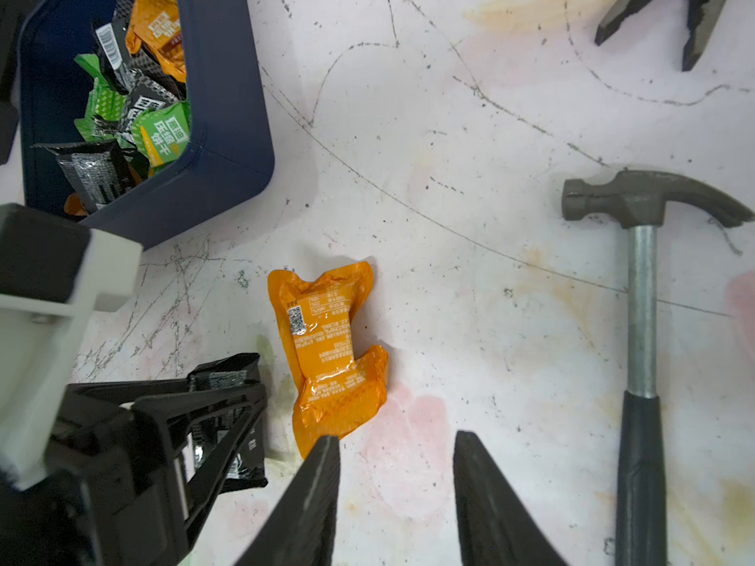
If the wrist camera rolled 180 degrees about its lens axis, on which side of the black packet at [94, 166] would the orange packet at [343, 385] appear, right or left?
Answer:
left
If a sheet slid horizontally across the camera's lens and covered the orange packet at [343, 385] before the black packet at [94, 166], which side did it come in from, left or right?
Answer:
right
